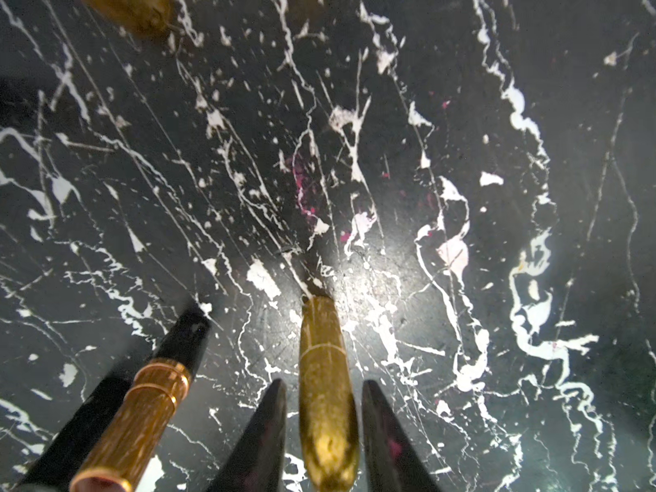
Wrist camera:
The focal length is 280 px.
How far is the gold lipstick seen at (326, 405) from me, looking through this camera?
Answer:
8.7 centimetres.
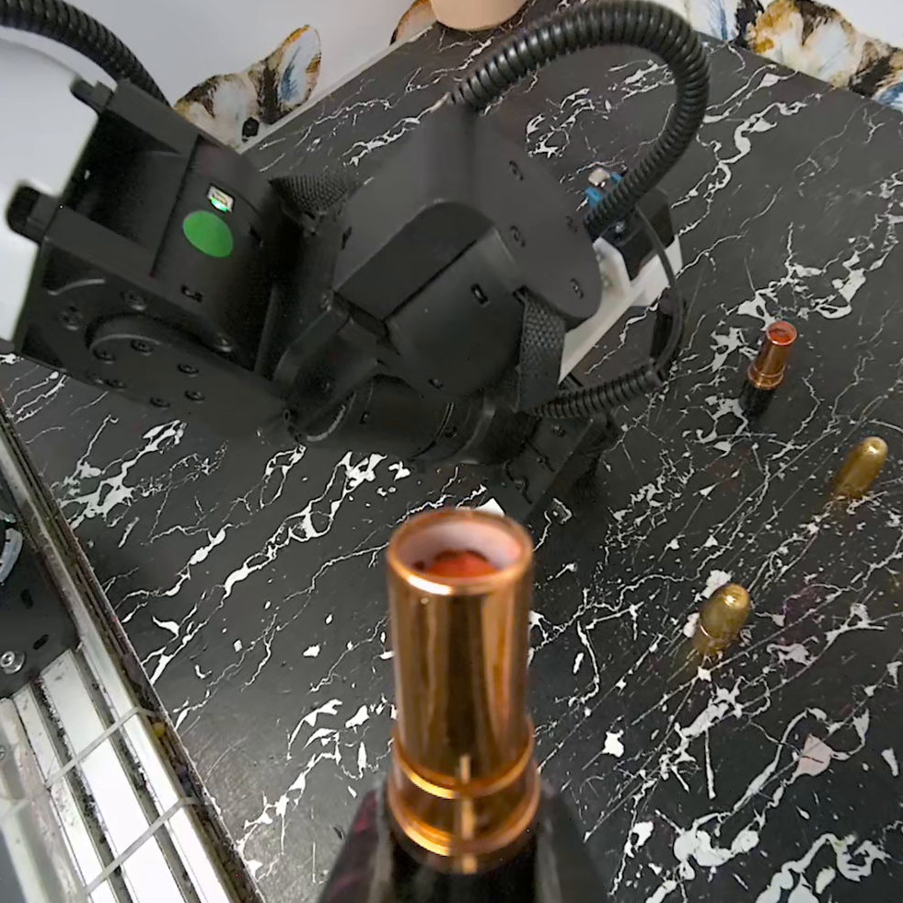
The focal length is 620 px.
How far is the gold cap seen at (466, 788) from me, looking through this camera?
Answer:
7.1 centimetres.
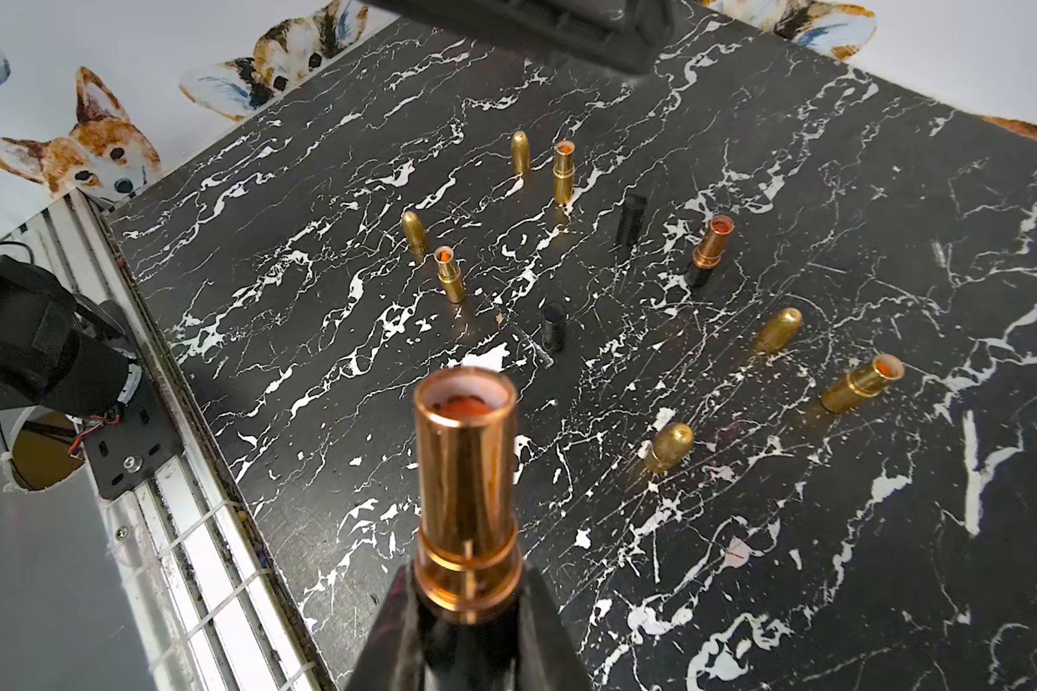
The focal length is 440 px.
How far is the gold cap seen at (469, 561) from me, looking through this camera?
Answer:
6.9 centimetres.
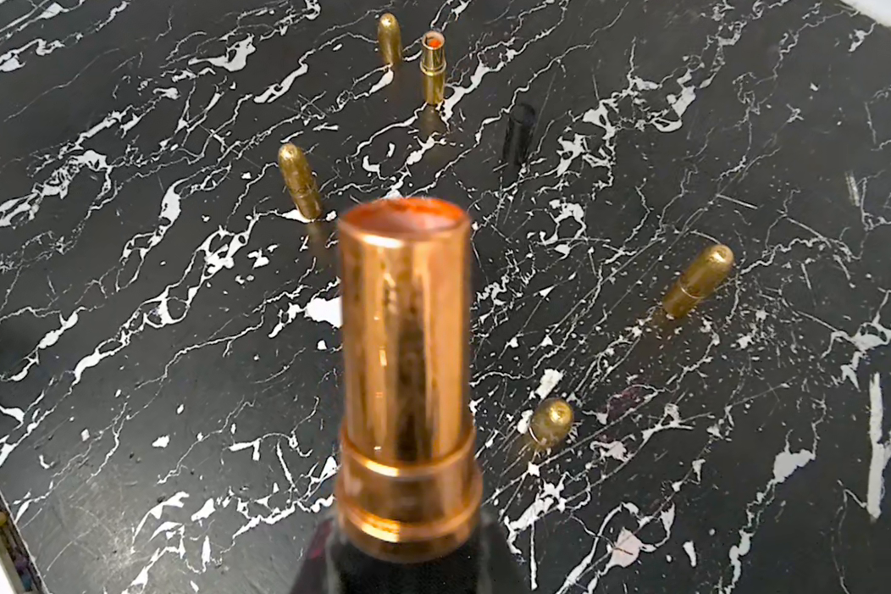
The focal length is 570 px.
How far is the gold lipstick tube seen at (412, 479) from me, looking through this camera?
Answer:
6.7 centimetres.
